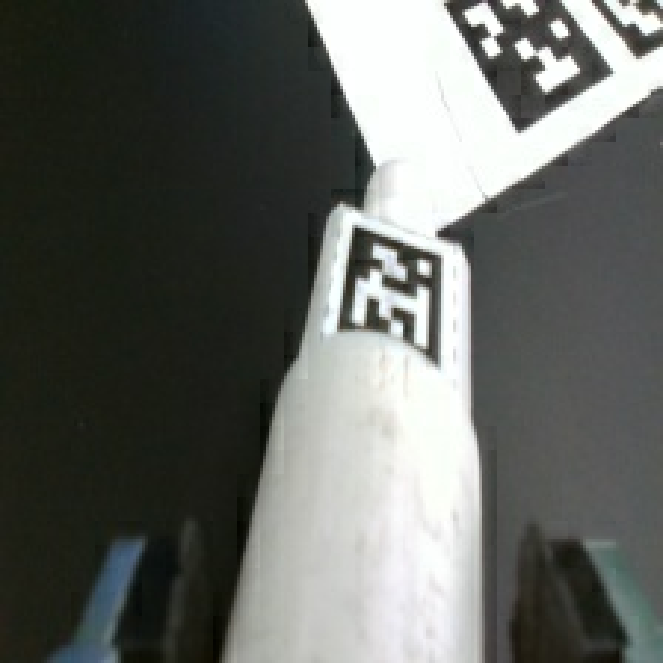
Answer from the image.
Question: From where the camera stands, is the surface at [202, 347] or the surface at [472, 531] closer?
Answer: The surface at [472, 531] sits closer.

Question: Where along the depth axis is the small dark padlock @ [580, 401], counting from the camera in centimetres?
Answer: The camera can't see the small dark padlock from here.

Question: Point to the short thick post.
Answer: [371, 445]

